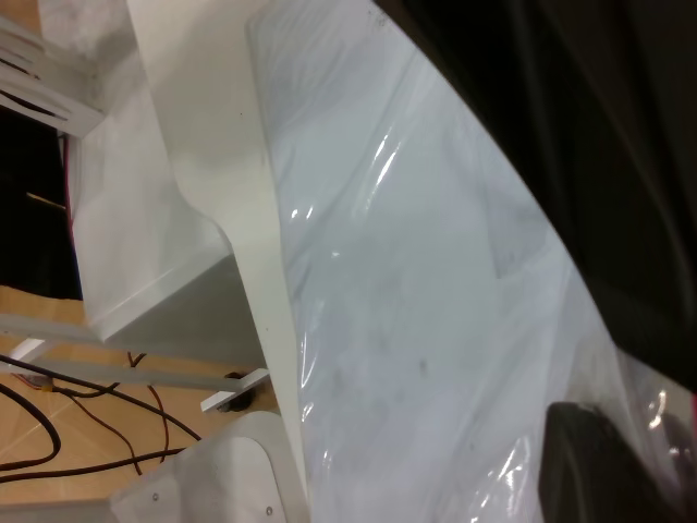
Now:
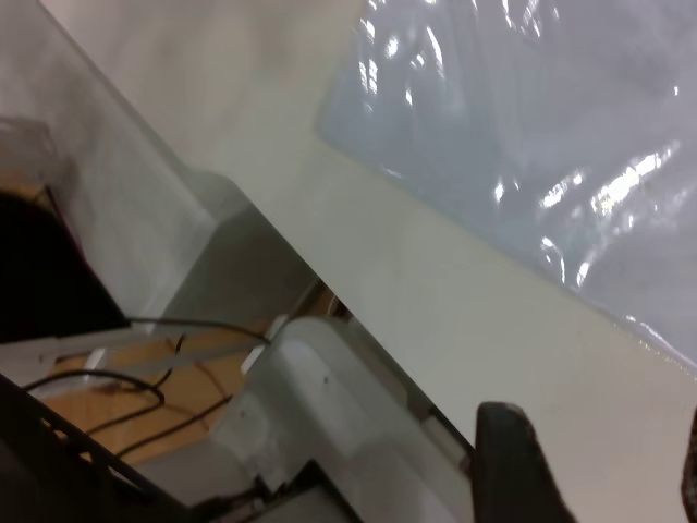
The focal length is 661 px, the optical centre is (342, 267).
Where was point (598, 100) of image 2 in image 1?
out of view
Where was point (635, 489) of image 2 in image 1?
out of view
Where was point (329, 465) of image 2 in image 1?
out of view
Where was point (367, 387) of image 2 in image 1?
out of view
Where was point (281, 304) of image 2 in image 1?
hidden
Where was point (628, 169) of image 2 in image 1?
out of view
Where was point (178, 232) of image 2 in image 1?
[178, 241]
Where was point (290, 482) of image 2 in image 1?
out of view
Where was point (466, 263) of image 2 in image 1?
out of view
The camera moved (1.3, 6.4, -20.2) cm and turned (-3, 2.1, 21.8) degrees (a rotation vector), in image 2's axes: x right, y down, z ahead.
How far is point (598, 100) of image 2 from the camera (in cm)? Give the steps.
Match in image 1: out of view, so can't triangulate
Depth by eye ≈ 37.8 cm
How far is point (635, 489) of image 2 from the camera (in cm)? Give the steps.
Match in image 1: out of view, so can't triangulate
Depth by eye ≈ 38.9 cm
